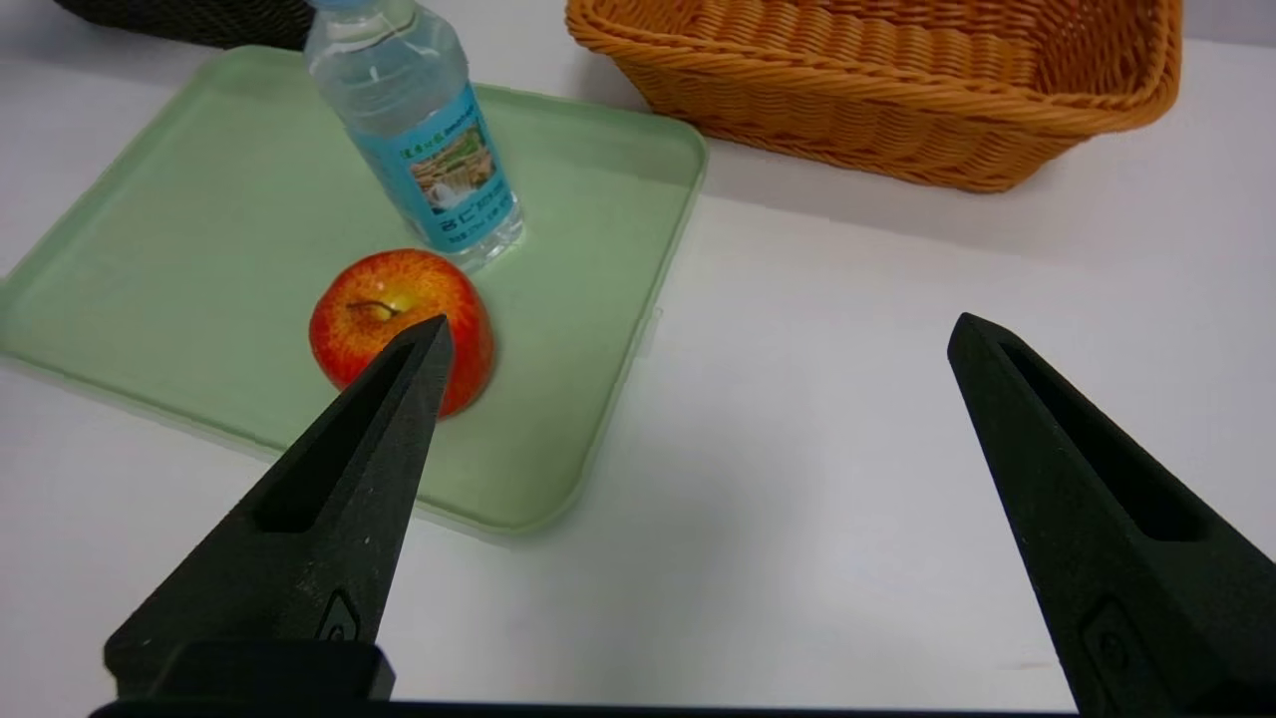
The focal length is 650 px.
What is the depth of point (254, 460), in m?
0.33
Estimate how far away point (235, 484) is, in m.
0.32
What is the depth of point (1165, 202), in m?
0.36
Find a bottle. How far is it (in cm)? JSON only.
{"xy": [387, 66], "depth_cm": 26.2}
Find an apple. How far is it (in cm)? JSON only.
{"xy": [401, 287], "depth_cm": 28.8}
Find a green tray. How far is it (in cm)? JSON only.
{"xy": [161, 292], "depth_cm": 38.3}
